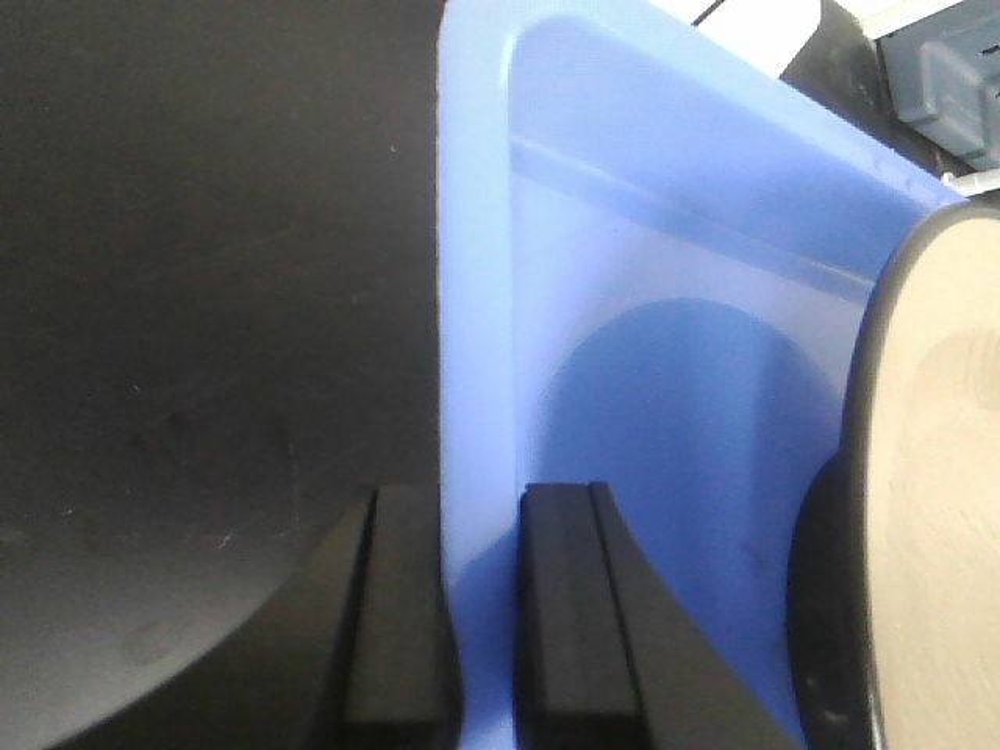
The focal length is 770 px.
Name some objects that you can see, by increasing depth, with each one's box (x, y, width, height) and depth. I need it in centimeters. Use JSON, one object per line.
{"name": "beige round lid", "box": [845, 206, 155, 544], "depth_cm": 20.3}
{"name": "gray plastic box", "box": [880, 0, 120, 169], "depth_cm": 86.3}

